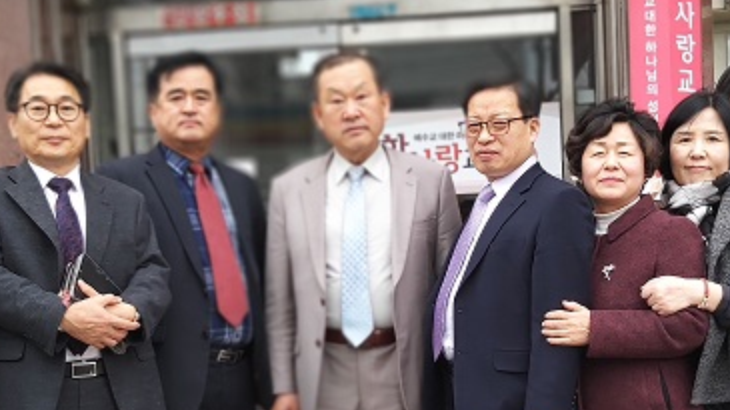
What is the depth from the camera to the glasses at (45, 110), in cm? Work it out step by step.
Opposite edges: (22, 110), (84, 111)
True size parallel to the image plane: about 14.6 cm
Apparent size = sqrt((84 - 22)^2 + (111 - 110)^2) = 62 px
Focal length: about 1100 px
Distance from the camera = focal length * true size / apparent size = 1100 * 14.6 / 62 = 259.0 cm
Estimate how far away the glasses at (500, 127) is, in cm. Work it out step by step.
Opposite edges: (461, 123), (530, 120)
True size parallel to the image plane: about 17.0 cm
Apparent size = sqrt((530 - 461)^2 + (123 - 120)^2) = 69 px
Distance from the camera = focal length * true size / apparent size = 1100 * 17.0 / 69 = 271.0 cm
